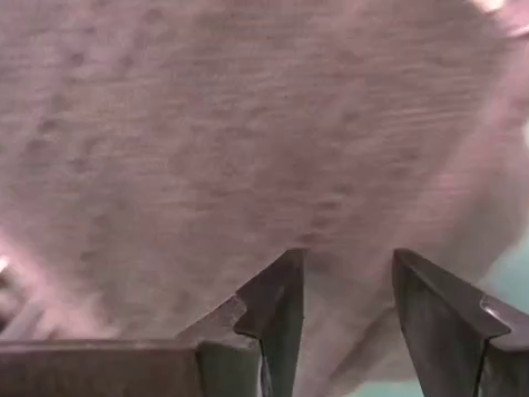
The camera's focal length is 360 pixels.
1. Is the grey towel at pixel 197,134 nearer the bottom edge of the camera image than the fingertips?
No.
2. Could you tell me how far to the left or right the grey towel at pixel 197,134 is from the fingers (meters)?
Left 0.05 meters.
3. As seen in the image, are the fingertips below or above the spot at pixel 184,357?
Above.
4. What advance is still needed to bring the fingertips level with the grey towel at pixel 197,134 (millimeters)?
23 millimeters.
